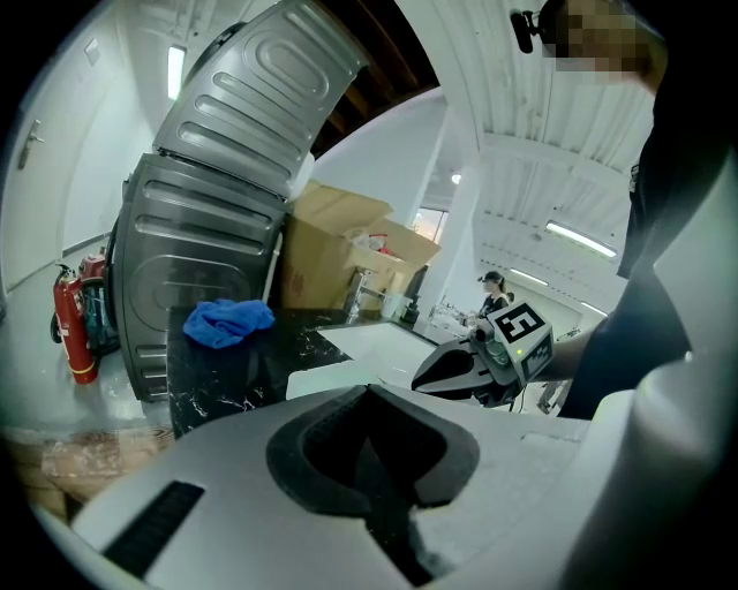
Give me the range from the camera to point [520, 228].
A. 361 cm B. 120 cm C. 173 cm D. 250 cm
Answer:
D
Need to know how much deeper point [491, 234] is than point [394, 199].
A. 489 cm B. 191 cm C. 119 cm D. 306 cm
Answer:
B
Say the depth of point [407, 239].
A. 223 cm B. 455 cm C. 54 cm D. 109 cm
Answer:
D
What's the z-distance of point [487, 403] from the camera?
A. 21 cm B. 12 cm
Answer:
A
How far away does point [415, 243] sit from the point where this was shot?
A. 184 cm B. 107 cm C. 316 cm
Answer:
B
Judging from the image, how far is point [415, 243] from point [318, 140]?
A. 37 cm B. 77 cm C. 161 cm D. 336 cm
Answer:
C
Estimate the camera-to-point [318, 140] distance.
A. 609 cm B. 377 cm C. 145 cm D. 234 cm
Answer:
C
